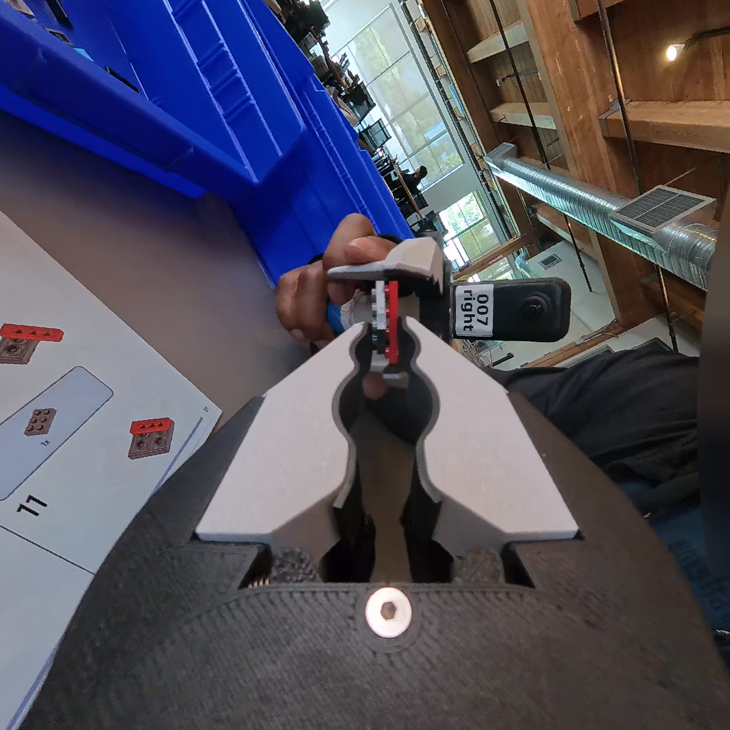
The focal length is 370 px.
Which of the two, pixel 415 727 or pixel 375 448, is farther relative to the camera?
pixel 375 448

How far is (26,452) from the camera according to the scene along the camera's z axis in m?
0.131

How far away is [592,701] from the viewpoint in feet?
0.136

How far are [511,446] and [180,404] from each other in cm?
16.8

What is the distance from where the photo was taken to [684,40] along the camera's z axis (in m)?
2.955

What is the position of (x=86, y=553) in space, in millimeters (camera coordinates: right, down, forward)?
(-92, 63, 131)

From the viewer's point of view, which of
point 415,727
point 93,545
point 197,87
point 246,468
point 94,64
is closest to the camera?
point 415,727

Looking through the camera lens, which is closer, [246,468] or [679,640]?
[679,640]

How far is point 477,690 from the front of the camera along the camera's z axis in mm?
43

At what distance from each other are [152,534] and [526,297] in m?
0.255

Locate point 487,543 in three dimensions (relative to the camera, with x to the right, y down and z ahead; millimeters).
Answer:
(21, 31, 63)

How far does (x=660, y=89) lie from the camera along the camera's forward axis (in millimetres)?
3459

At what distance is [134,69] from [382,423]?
377 mm

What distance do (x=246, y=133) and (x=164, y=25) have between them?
113 mm

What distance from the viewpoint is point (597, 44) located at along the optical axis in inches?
150.77

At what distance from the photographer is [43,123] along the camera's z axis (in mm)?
198

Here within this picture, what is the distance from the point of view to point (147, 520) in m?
0.069
